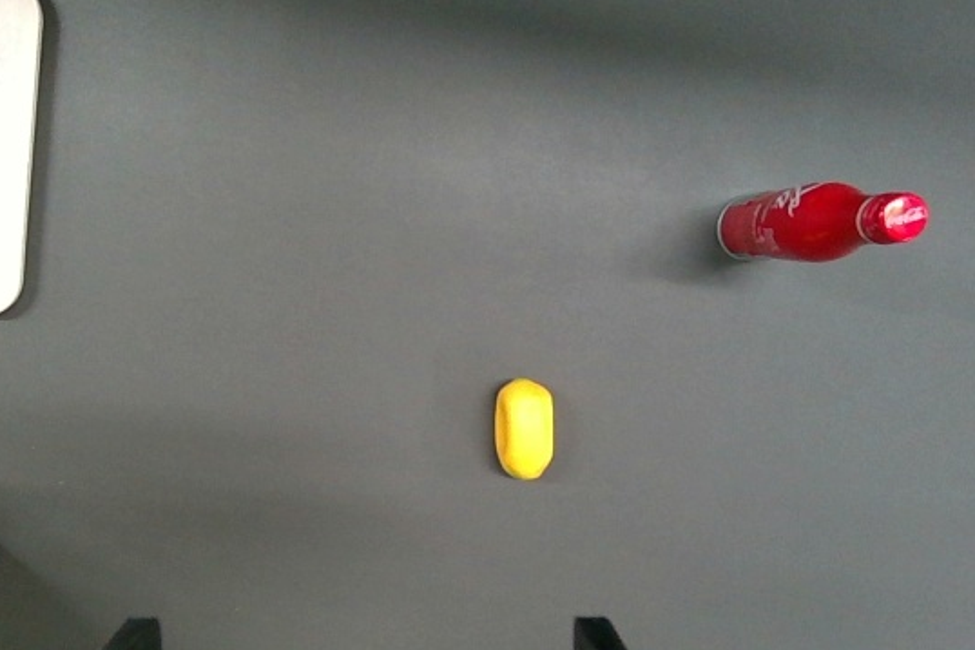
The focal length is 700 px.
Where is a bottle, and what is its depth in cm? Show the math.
Pixel: (816, 219)
Edges: (823, 183), (823, 261)
Size in pixels = 261 - 183 = 78 px
Real size ~ 4.9 cm
Distance = focal length * real size / size in pixels = 700 * 4.9 / 78 = 44.0 cm
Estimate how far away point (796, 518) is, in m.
0.603
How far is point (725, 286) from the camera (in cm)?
56.7
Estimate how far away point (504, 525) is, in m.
0.605
